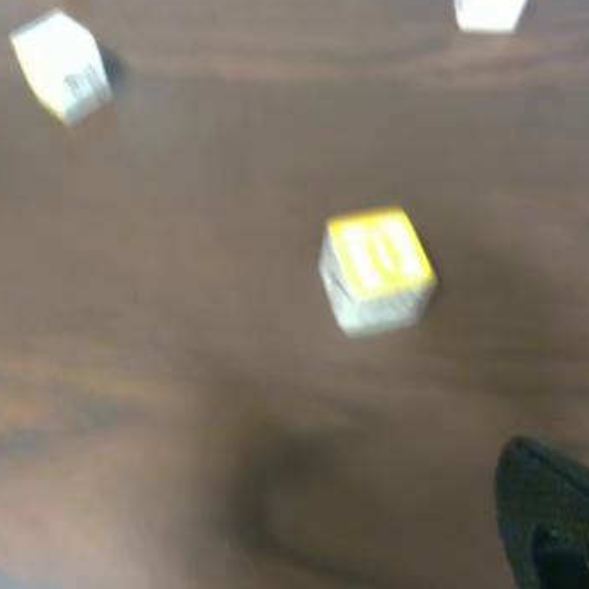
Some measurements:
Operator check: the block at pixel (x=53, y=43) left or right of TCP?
left

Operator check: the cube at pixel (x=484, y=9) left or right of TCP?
right

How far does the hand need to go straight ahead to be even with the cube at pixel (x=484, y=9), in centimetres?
25.8 centimetres

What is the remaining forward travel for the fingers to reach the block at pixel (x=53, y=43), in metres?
0.217 metres

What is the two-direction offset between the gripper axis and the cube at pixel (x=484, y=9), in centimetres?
14.1 centimetres right, 8.2 centimetres up

